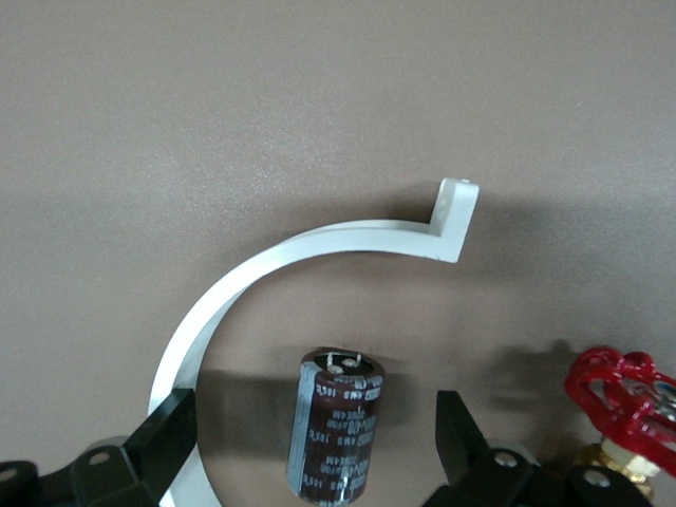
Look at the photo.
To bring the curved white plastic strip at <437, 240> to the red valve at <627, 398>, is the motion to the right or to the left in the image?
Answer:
right
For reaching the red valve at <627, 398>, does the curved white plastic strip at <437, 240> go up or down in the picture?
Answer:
down
